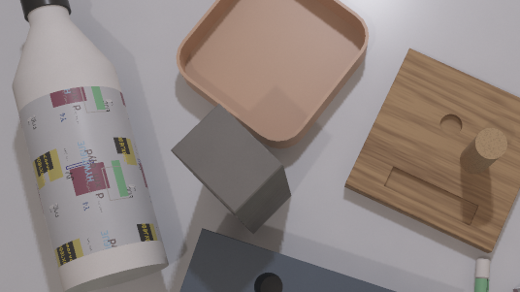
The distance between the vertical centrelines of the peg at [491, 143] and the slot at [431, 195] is 3.8 cm.
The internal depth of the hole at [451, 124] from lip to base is 0.5 cm.
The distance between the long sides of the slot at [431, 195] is 1.5 cm.
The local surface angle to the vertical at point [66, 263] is 50 deg.
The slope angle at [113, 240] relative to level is 21 deg.
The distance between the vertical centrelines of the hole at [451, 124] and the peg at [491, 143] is 2.9 cm.
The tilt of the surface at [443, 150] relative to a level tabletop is 0 deg.
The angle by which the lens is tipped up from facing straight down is 13 deg.
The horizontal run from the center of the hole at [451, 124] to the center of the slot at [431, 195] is 5.1 cm.
